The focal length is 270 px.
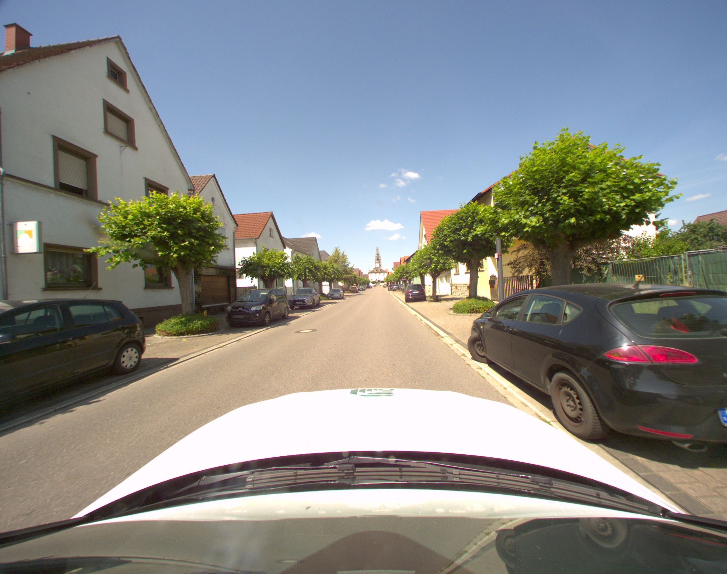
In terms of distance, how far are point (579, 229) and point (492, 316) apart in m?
4.21

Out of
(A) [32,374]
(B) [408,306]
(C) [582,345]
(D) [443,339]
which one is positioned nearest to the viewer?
(C) [582,345]

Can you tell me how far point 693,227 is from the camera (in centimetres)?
3335

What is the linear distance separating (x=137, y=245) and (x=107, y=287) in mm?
3830

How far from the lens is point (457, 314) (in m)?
12.6

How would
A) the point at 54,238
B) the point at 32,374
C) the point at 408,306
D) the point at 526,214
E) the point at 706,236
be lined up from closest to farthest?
the point at 32,374
the point at 526,214
the point at 54,238
the point at 408,306
the point at 706,236

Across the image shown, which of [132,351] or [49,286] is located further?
[49,286]

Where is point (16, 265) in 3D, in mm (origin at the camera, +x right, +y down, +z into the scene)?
(-10157, -568, 7845)

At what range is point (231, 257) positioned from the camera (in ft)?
63.8

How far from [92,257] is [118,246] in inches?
95.2

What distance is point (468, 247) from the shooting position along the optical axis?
11.8 meters

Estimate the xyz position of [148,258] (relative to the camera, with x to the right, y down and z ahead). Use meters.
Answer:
(-7.27, -0.87, 8.99)

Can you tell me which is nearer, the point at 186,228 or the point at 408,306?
the point at 186,228

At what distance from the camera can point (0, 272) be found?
749 centimetres

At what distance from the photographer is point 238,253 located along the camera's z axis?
77.6 ft

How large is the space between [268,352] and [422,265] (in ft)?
53.5

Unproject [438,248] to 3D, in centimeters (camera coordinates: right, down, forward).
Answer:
(343, -180, 1334)

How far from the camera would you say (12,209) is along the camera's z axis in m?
7.80

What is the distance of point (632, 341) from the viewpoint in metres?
2.26

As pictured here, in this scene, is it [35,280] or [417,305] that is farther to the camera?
[417,305]

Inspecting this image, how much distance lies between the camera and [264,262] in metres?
16.2

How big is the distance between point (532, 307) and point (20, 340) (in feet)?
22.5

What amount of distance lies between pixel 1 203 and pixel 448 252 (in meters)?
15.5
